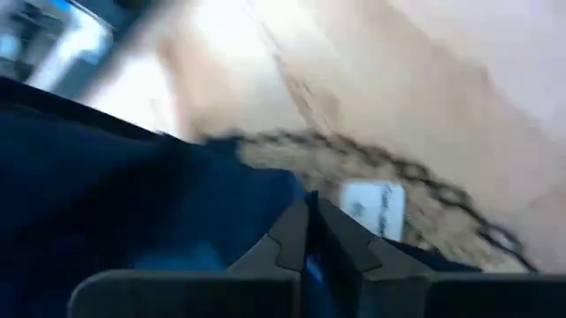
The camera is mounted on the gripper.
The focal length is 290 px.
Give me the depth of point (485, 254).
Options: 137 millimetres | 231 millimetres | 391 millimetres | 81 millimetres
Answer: 137 millimetres
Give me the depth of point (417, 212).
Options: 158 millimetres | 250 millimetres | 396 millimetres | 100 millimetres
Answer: 158 millimetres
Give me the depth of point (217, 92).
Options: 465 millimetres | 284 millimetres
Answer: 284 millimetres
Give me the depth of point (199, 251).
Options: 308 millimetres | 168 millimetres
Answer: 168 millimetres
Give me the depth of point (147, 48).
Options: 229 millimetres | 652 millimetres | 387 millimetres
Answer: 387 millimetres
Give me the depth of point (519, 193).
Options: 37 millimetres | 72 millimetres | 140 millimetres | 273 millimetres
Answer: 140 millimetres
